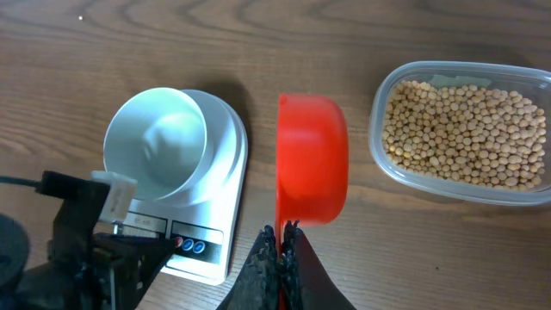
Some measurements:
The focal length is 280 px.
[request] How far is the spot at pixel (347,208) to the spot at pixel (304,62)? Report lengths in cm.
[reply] 19.1 cm.
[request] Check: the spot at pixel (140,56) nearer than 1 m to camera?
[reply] Yes.
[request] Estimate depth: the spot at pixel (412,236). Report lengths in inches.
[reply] 11.6 in.
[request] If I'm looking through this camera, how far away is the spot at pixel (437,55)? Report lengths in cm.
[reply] 32.8 cm.
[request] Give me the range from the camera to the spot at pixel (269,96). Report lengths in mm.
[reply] 361 mm.
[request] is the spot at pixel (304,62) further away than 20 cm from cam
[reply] Yes.
